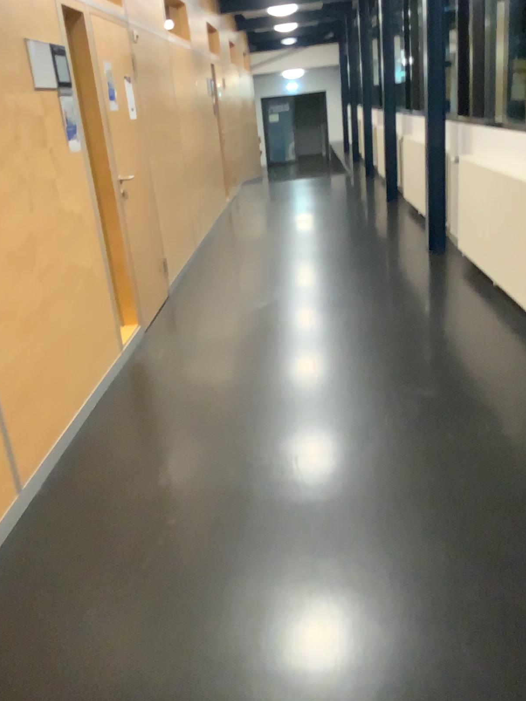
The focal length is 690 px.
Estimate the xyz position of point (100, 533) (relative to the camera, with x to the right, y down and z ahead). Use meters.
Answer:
(-0.59, 0.67, 2.53)

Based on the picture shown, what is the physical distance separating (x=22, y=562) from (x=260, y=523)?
843 millimetres

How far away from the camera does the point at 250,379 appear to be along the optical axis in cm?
379

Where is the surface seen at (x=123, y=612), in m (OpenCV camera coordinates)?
(-0.43, 0.80, 2.11)

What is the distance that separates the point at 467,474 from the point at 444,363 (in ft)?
3.85

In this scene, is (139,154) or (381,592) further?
(139,154)

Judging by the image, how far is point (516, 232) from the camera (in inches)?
160

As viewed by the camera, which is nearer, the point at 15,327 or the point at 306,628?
the point at 306,628

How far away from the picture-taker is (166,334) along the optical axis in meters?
4.71

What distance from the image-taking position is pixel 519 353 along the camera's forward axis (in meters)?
3.74

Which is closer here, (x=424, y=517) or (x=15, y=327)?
(x=424, y=517)

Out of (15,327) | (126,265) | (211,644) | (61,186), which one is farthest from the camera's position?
(126,265)

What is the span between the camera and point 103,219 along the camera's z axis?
13.4ft

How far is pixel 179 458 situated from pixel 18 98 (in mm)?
1694

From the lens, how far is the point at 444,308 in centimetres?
464

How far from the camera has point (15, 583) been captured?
7.55 feet

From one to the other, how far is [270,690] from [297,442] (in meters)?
1.38

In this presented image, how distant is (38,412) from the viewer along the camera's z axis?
2977mm

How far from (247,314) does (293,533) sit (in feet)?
8.76

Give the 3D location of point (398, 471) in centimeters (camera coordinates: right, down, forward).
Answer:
(53, 48, 273)

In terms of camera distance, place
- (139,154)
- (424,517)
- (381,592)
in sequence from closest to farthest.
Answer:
(381,592) → (424,517) → (139,154)

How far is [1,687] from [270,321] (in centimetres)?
316

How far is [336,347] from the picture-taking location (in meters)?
4.14
